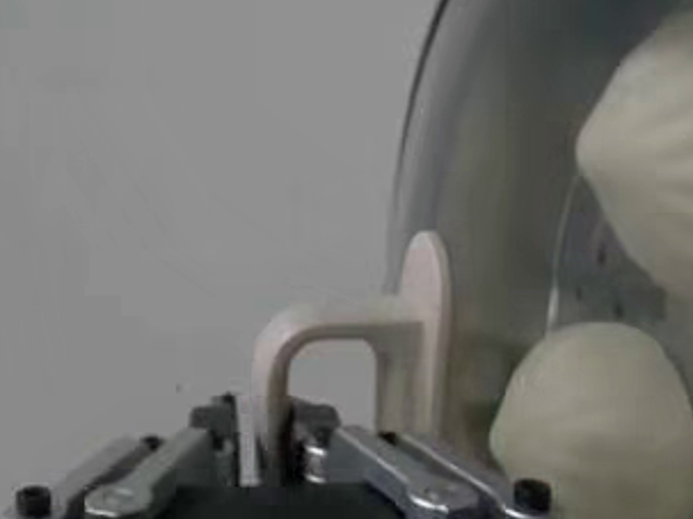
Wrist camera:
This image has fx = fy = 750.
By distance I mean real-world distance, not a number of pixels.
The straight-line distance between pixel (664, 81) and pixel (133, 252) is 41.4 cm.
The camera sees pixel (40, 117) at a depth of 51.1 cm.
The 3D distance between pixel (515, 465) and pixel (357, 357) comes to 29.9 cm.
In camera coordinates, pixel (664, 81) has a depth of 19.5 cm.
